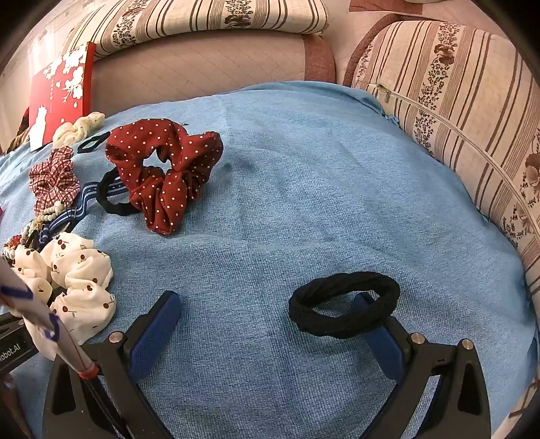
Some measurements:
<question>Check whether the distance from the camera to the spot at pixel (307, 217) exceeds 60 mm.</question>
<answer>Yep.</answer>
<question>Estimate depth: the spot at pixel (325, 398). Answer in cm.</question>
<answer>7</answer>
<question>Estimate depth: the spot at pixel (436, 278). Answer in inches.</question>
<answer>5</answer>
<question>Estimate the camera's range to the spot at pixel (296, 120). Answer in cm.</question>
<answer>26</answer>
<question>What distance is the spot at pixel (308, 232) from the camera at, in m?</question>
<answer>0.14</answer>
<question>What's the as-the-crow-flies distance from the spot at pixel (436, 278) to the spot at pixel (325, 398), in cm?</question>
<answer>12</answer>
